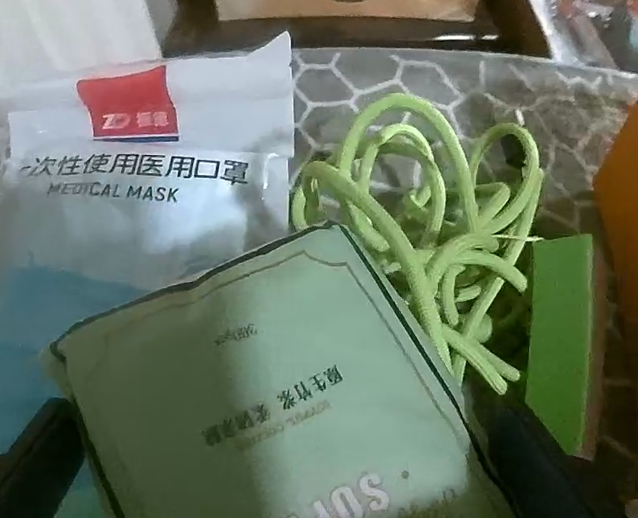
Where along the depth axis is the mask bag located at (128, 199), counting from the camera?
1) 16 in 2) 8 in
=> 2
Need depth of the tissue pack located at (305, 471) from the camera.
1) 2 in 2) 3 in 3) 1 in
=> 2
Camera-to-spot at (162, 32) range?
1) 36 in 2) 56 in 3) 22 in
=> 3
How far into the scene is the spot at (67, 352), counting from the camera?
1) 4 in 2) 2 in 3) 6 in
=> 1
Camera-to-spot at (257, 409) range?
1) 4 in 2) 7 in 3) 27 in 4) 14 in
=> 1
